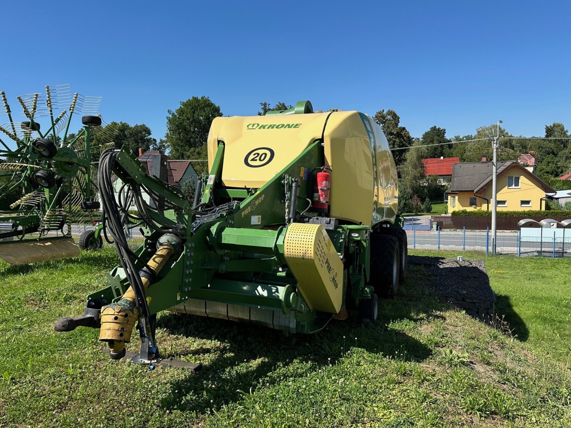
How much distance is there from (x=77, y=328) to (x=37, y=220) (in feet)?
15.6

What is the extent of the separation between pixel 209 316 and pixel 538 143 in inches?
3437

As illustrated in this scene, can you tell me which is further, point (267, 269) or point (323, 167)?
point (323, 167)

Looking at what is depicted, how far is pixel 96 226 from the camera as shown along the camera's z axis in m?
11.4

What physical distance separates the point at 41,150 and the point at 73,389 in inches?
102

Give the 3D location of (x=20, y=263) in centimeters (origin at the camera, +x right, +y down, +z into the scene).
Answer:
(-508, 95, 794)

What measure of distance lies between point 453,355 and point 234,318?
7.95 ft

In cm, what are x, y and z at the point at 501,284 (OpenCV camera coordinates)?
(609, 198, 1153)

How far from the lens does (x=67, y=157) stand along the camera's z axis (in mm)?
7828

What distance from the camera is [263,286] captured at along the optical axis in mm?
4049

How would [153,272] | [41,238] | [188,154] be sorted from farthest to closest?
1. [188,154]
2. [41,238]
3. [153,272]

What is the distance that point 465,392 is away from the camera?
3785mm

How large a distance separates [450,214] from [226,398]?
36.8 meters

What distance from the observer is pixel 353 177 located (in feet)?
18.7

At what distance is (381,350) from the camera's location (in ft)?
15.1

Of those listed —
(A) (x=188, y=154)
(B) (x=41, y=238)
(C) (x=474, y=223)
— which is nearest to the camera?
(B) (x=41, y=238)

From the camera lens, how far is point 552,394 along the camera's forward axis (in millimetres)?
4010

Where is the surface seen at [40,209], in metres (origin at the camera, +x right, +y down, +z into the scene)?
(-5.27, -0.09, 8.90)

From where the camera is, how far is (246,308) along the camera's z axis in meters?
4.40

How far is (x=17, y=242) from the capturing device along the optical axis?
8292mm

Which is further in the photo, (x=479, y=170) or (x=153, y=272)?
(x=479, y=170)

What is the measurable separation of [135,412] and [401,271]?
21.5ft

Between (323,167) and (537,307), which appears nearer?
(323,167)
